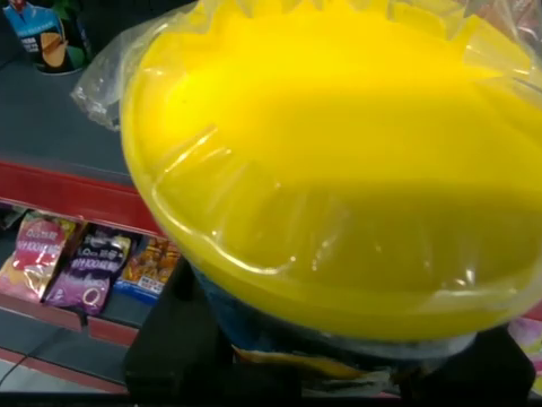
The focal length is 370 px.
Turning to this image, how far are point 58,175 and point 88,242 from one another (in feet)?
1.631

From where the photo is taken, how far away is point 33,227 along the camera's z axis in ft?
2.486

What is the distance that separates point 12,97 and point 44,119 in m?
0.062

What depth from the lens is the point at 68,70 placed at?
41.5 centimetres

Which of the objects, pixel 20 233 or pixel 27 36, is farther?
pixel 20 233

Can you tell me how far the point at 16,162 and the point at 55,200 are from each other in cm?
5.2

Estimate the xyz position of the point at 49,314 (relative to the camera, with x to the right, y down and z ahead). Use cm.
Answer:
(-41.9, 21.1, 70.5)

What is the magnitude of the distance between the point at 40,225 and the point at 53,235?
4.3 centimetres

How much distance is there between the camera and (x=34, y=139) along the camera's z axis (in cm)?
34.6

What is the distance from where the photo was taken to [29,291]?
70.8 cm

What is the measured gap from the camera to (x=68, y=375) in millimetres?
999

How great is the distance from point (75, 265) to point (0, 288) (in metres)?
0.146

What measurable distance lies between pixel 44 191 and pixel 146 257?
40.6 cm

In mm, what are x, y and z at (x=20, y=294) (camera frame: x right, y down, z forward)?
(-474, 173, 708)

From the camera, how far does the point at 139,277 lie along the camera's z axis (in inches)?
26.90

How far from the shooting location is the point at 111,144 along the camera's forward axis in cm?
33.9

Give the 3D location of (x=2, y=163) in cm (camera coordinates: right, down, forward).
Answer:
(-23.4, -3.5, 32.6)

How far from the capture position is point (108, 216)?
30.9 centimetres

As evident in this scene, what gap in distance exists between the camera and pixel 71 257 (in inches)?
29.28
